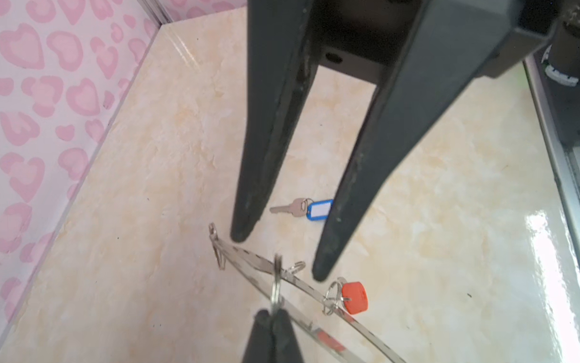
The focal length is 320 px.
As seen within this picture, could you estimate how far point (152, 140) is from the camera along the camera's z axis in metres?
0.57

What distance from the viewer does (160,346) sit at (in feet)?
1.33

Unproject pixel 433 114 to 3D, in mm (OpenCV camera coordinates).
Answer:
(35, -16, 79)

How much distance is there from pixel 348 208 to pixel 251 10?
0.06m

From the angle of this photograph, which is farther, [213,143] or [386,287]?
[213,143]

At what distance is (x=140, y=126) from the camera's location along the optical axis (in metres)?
0.61

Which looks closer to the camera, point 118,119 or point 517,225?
point 517,225

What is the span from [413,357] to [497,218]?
0.519 feet

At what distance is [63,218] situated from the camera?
56.5cm

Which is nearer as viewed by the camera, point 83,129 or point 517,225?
point 517,225

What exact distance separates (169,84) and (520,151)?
0.59 meters

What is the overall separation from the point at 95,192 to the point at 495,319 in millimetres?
599

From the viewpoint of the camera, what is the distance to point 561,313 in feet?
1.02

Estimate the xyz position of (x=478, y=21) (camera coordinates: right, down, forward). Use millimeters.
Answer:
(43, -35, 73)

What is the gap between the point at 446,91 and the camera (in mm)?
78

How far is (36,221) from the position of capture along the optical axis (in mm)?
545

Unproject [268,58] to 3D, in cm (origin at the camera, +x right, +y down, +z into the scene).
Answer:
(-0.6, -3.1, 8.3)

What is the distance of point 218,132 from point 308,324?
0.31 metres

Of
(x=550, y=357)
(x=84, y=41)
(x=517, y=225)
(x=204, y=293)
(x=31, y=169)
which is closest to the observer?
(x=550, y=357)

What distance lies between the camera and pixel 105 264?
48.5cm

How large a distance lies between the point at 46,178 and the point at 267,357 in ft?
2.12

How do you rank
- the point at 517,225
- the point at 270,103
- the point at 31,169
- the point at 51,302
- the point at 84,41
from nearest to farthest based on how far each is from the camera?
the point at 270,103
the point at 517,225
the point at 51,302
the point at 31,169
the point at 84,41

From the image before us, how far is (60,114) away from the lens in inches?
22.45
